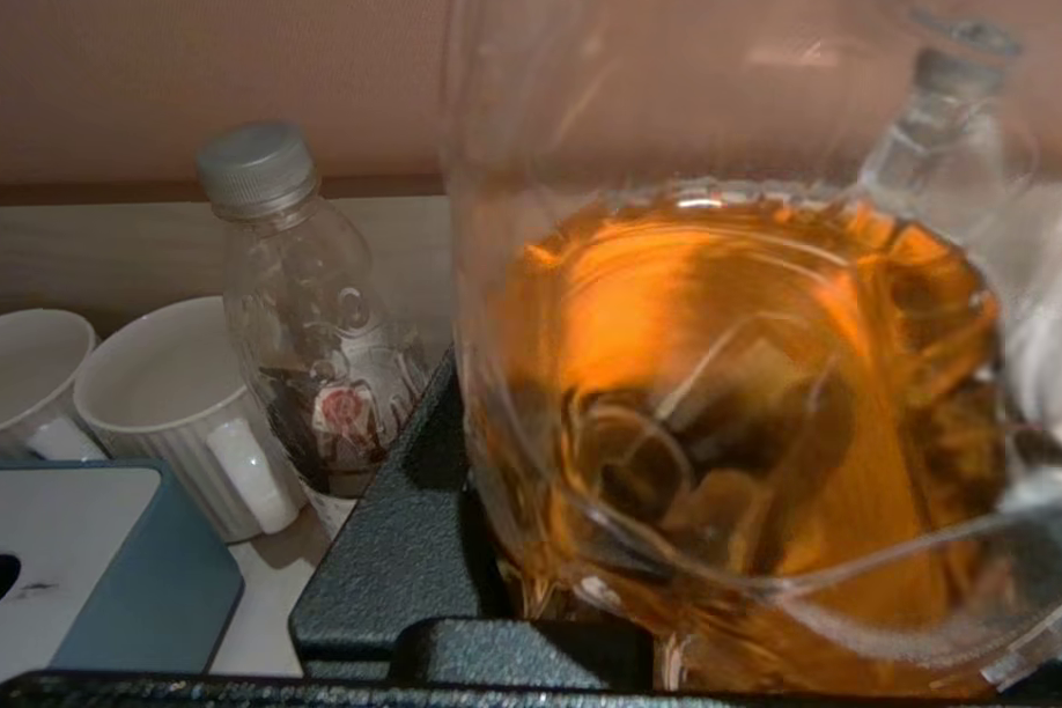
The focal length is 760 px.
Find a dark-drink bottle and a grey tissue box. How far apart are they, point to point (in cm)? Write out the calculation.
Dark-drink bottle: at (299, 303), depth ≈ 26.0 cm
Grey tissue box: at (21, 557), depth ≈ 28.4 cm
Gap across the image ≈ 15.2 cm
Depth gap = 28.4 - 26.0 = 2.4 cm
Distance = √(gap across the image² + depth gap²) = √(15.2² + 2.4²) = 15.4 cm
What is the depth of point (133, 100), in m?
0.352
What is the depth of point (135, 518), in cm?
29.4
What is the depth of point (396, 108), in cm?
35.3
